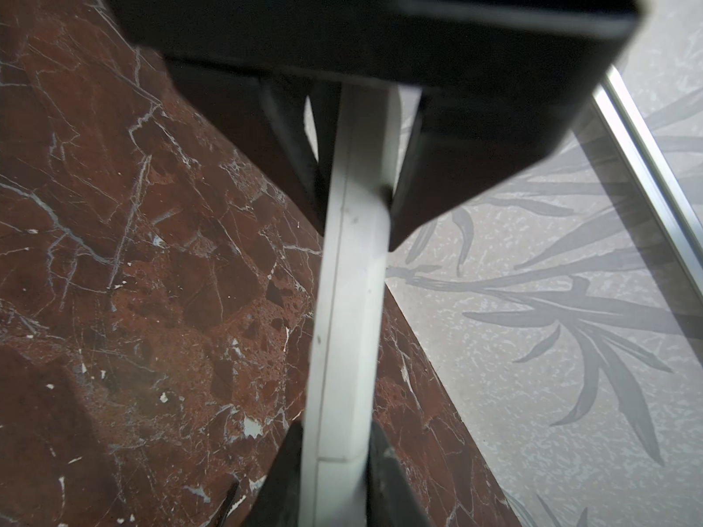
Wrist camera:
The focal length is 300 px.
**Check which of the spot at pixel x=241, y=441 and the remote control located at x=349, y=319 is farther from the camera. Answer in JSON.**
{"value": "spot at pixel x=241, y=441"}

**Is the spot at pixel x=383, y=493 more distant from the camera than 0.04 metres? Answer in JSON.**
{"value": true}

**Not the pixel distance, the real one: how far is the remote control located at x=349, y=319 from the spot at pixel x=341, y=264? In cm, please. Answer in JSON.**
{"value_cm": 1.3}

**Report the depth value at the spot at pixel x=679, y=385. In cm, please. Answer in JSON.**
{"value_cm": 47.5}

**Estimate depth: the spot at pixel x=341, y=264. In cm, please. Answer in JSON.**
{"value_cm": 7.4}

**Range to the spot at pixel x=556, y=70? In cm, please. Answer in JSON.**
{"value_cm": 3.5}

